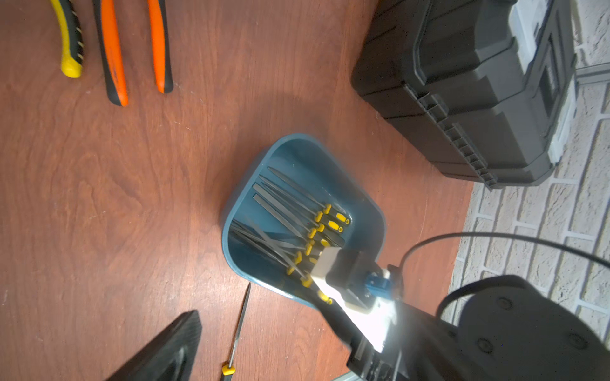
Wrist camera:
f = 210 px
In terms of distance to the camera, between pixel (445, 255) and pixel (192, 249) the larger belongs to pixel (445, 255).
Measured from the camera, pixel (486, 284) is 16.2 cm away.
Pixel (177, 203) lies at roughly 24.4 cm from the camera.
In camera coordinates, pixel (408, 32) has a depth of 25.1 cm.
